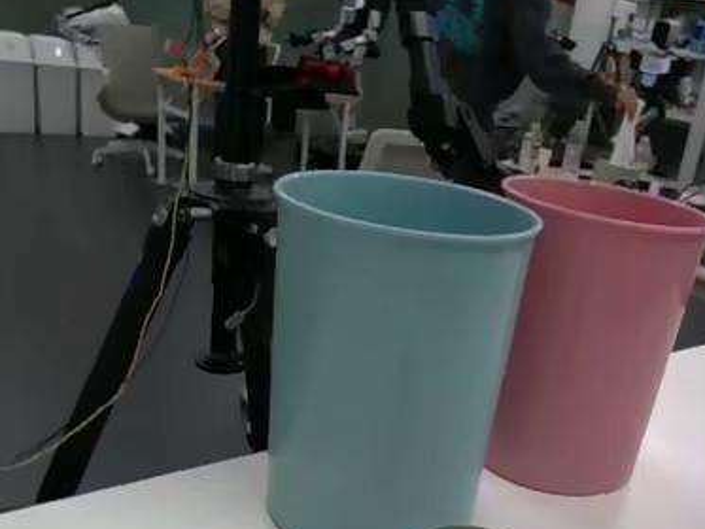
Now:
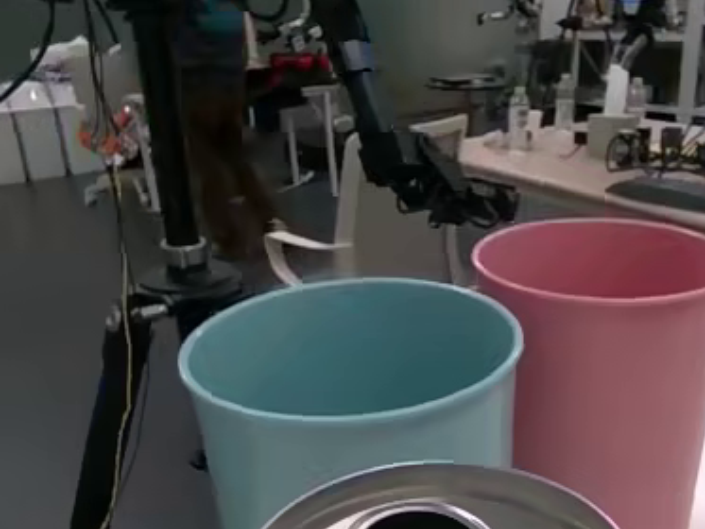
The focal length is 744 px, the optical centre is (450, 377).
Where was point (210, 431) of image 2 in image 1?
[296, 236]
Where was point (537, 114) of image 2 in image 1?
[547, 152]
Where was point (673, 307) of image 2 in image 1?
[659, 235]
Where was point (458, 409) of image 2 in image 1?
[491, 249]
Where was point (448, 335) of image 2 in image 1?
[477, 230]
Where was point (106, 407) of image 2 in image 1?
[138, 293]
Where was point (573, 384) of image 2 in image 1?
[569, 289]
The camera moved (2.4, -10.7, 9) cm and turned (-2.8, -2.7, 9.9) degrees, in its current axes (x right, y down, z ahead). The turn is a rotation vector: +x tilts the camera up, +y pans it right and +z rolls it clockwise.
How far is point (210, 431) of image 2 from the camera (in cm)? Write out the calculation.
In image 1: (296, 236)
Lens distortion: small
Without the rotation = (296, 236) rotated by (2.8, 2.7, -9.9) degrees = (306, 225)
Shift in y = 225 - 431 = -206 px
Pixels from centre = 225 - 377 = -152 px
Depth = (focal length * move down - pixels from centre * move ahead) / shift = (744 * (-10.7) - (-152) * 9) / (-206) = (-7960.8 - (-1368)) / (-206) = -6592.8 / (-206) = 32.0 cm
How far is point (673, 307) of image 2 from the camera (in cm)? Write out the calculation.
In image 1: (659, 235)
Lens distortion: small
Without the rotation = (659, 235) rotated by (2.8, 2.7, -9.9) degrees = (668, 157)
Shift in y = 157 - 307 = -150 px
Pixels from centre = 157 - 377 = -220 px
Depth = (focal length * move down - pixels from centre * move ahead) / shift = (744 * (-10.7) - (-220) * 9) / (-150) = (-7960.8 - (-1980)) / (-150) = -5980.8 / (-150) = 39.9 cm
